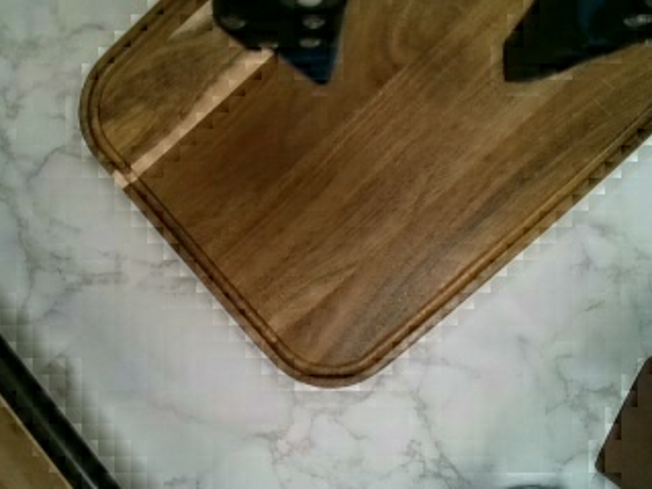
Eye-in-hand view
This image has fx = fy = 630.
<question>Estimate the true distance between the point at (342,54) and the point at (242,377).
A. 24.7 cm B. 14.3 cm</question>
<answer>A.</answer>
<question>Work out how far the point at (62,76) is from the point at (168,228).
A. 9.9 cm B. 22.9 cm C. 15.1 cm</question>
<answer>C.</answer>
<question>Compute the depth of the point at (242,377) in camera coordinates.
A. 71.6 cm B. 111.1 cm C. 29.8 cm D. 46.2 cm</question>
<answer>D.</answer>
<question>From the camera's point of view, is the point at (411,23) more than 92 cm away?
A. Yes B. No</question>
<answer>B.</answer>
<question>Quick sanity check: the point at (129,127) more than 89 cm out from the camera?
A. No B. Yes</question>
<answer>A.</answer>
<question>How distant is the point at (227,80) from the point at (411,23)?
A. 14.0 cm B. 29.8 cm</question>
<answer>A.</answer>
